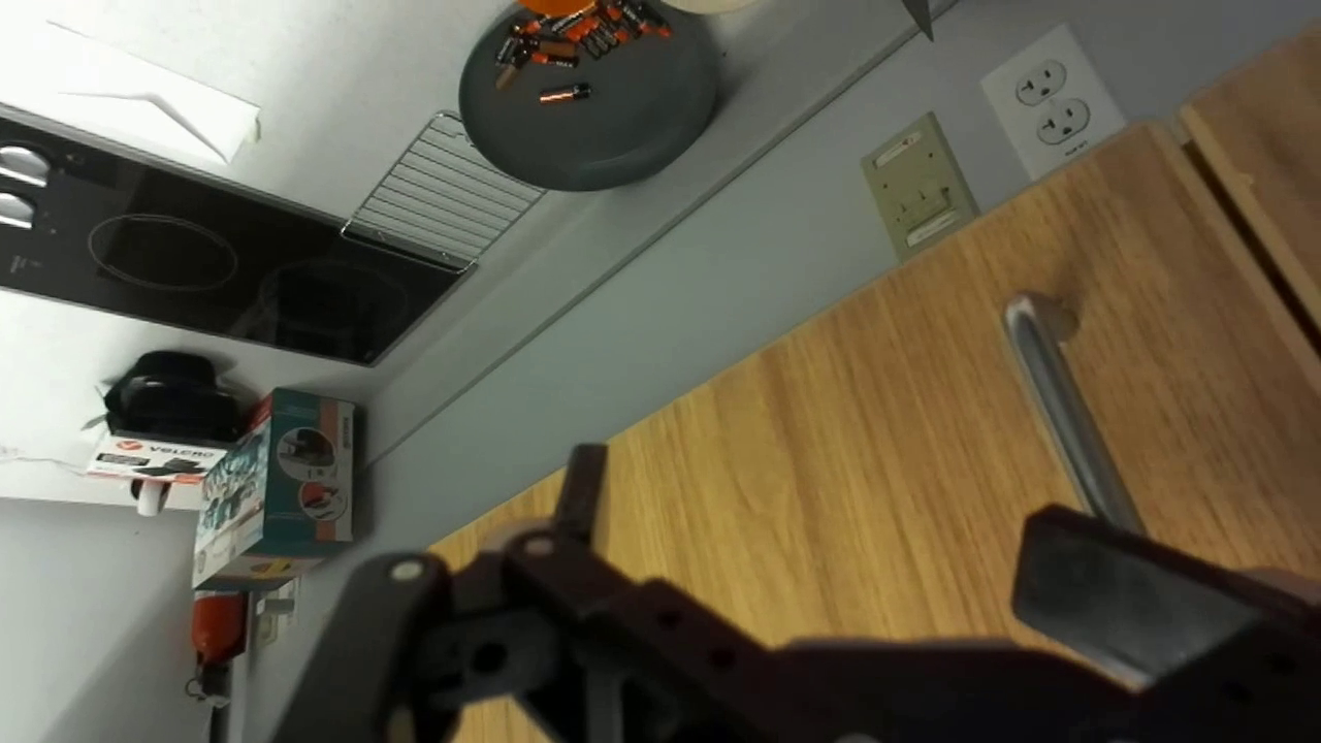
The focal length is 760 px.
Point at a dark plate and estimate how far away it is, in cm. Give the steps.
Location: (599, 142)
Opposite edges: (460, 108), (717, 89)
Size in pixels = sqrt((717 - 460)^2 + (108 - 89)^2) = 258 px
True size: about 25.8 cm
Depth = focal length * true size / size in pixels = 760 * 25.8 / 258 = 76.0 cm
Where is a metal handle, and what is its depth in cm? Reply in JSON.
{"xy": [1089, 462], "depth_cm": 14.4}
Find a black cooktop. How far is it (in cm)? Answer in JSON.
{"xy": [139, 240], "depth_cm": 85.2}
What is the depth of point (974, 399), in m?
0.191
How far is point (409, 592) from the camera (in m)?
0.103
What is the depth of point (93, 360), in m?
1.052
